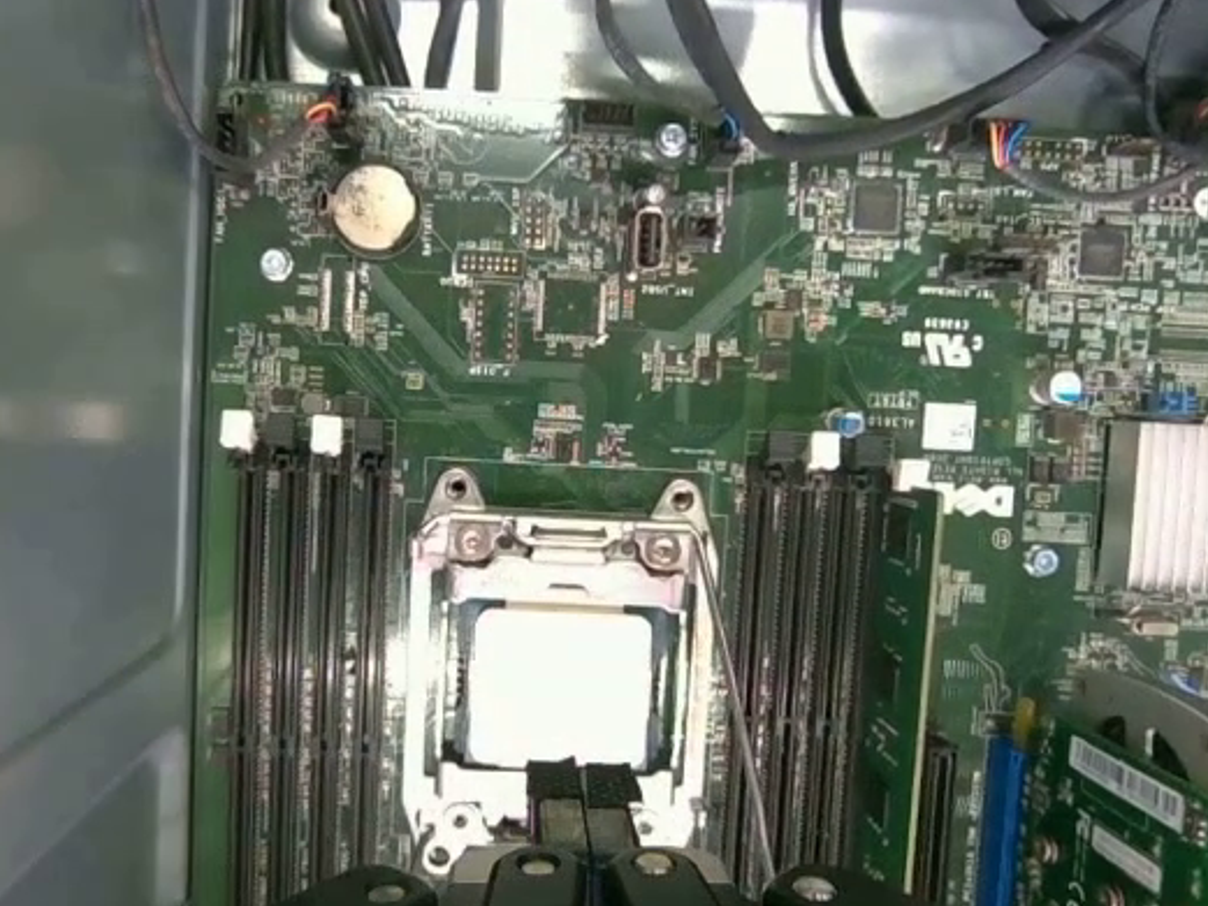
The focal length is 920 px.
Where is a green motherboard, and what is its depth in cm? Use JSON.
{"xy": [543, 309], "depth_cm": 22.8}
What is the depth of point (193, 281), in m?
0.219
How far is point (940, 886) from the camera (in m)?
0.234
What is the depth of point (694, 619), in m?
0.231
